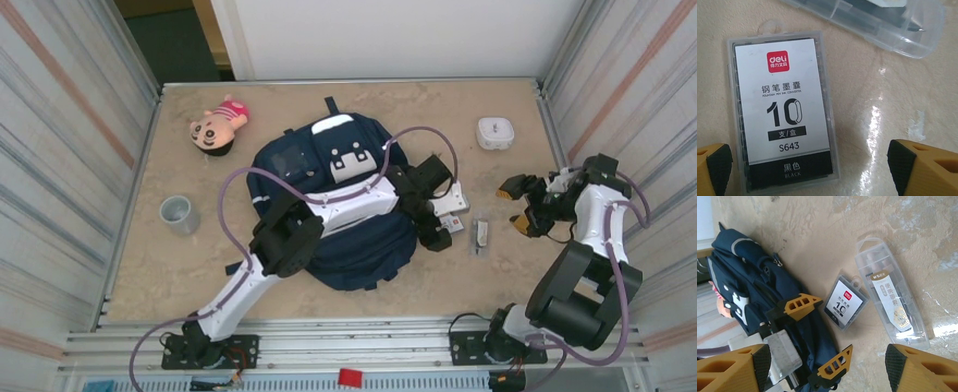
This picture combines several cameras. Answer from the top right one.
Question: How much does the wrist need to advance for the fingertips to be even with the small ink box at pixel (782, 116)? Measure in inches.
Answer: ~0.5 in

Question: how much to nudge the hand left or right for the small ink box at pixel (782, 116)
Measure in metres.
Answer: Left: 0.014 m

